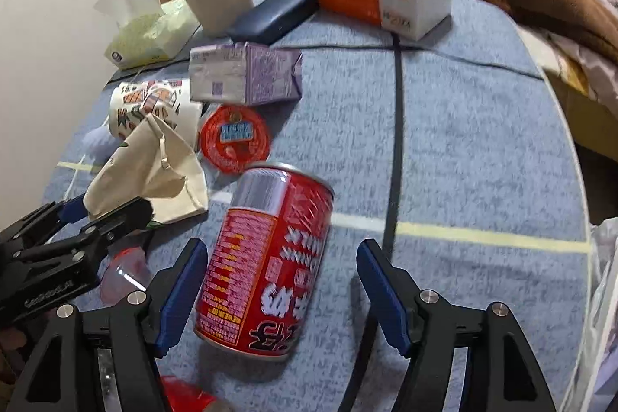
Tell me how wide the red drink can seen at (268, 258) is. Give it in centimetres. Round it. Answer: 5 centimetres
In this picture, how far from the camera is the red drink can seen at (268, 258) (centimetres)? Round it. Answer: 10 centimetres
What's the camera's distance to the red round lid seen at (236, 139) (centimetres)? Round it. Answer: 17 centimetres
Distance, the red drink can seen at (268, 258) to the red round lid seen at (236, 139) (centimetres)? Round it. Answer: 9 centimetres
